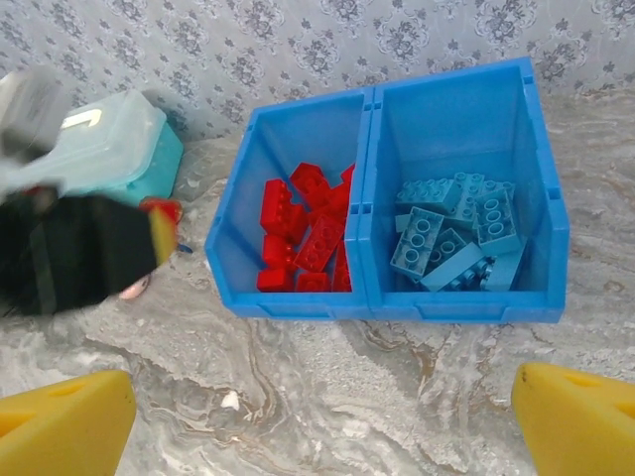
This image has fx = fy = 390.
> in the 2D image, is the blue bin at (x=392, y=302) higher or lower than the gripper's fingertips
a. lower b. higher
b
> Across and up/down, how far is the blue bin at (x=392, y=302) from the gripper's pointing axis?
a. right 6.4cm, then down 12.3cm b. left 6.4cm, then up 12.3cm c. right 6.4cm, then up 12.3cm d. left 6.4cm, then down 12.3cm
a
